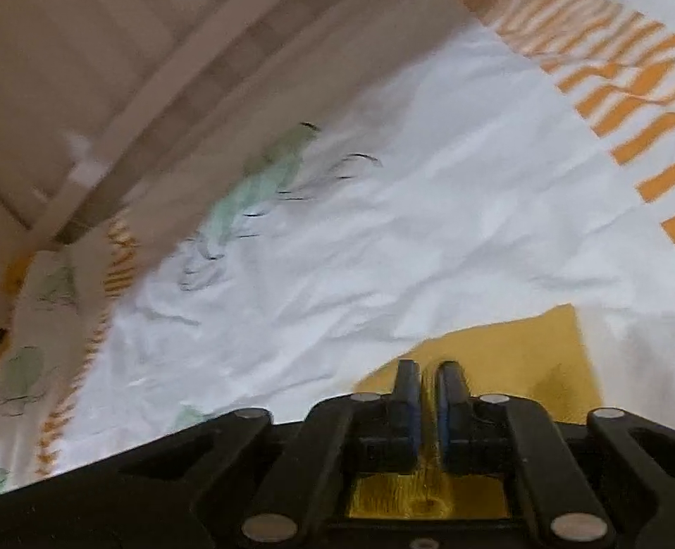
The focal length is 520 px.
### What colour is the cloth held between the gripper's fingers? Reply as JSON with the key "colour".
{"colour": "yellow"}

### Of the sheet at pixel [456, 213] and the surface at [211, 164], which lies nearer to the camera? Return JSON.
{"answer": "sheet at pixel [456, 213]"}

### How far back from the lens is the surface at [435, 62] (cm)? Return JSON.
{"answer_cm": 49.6}

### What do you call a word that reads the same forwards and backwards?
A palindrome

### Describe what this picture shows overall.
A black gripper reaches in from the bottom of the view and pinches a piece of cloth. Beneath it is a wrinkled printed fabric with striped bands and sketchy leaf-like designs. A pale, ribbed or slatted surface with a bar across it is in shadow at the upper left.

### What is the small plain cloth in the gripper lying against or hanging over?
The white printed fabric

